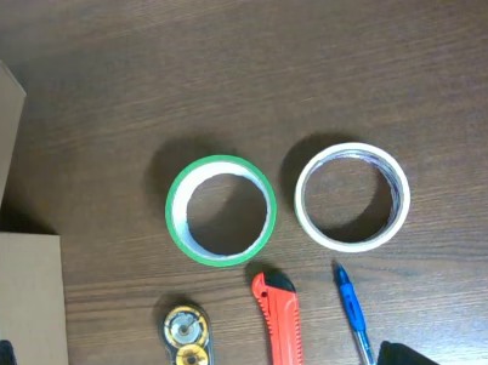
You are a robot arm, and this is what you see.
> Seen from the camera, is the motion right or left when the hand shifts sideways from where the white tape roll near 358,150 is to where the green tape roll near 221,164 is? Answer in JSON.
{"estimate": "left"}
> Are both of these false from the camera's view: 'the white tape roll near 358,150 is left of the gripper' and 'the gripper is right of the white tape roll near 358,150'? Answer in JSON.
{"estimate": "yes"}
